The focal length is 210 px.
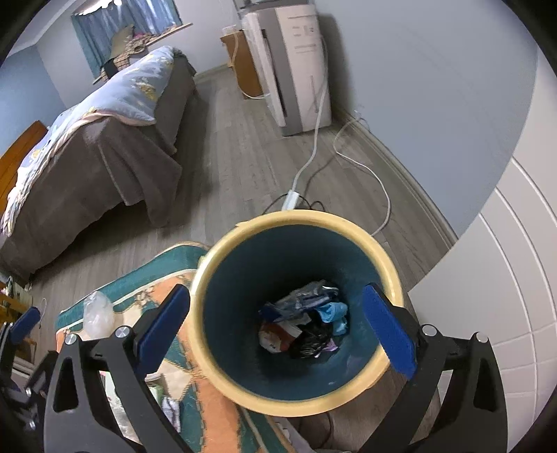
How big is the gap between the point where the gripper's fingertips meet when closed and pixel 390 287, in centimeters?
15.8

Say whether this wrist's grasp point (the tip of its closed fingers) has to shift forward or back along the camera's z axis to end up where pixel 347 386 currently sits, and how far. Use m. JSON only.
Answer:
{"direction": "forward", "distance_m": 0.035}

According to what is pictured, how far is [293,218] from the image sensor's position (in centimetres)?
29.5

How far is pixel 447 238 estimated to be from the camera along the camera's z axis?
0.42 m

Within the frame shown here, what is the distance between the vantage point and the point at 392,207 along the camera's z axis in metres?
0.57

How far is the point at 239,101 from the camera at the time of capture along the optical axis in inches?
50.45

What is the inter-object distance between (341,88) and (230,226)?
0.71 m

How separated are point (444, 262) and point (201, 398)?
40.7 centimetres

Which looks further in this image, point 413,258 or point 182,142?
point 182,142

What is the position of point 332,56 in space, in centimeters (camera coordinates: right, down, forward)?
(22.8, -68.4, 63.0)

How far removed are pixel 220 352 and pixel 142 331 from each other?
214 mm

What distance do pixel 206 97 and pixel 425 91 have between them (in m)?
1.79

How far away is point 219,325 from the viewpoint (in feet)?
0.89

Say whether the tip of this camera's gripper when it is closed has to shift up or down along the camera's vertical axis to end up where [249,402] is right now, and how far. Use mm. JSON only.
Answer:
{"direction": "down", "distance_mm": 145}

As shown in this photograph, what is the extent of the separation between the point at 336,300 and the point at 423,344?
14.06 inches

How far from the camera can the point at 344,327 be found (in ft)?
1.26

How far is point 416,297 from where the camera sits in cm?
37.7

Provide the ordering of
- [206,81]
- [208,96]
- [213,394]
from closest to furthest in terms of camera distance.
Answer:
[213,394]
[208,96]
[206,81]

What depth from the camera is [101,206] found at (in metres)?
0.63

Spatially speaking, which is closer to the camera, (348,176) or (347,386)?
(347,386)

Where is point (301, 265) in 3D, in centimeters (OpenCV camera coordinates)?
(4.5, 6.5, 36.9)

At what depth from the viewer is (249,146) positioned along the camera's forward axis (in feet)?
2.95

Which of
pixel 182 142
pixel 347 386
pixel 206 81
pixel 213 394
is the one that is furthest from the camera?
pixel 206 81

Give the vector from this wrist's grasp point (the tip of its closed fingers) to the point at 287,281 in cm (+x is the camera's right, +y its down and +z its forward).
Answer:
(2.1, 6.7, 27.8)

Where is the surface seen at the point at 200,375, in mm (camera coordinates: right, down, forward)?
(-97, 191, 217)

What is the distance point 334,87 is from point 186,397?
42.69 inches

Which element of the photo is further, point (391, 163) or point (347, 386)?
point (391, 163)
